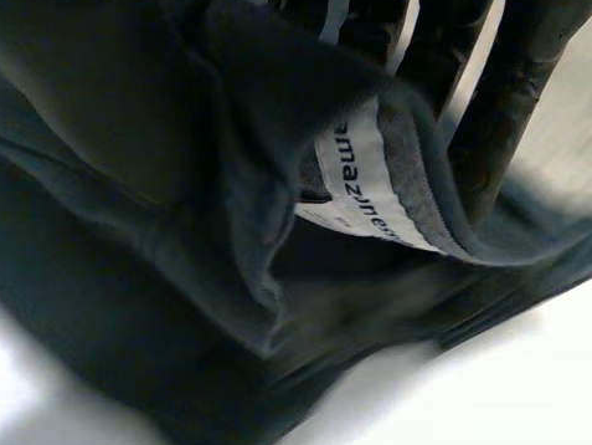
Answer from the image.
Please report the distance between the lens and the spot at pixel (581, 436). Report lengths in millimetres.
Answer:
About 281 mm.
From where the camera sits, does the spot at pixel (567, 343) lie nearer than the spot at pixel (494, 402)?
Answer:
Nope.
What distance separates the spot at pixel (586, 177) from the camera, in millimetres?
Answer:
About 552 mm.
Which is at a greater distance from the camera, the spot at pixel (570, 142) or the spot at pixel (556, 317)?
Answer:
The spot at pixel (570, 142).
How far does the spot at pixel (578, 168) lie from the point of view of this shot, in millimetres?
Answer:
About 553 mm.
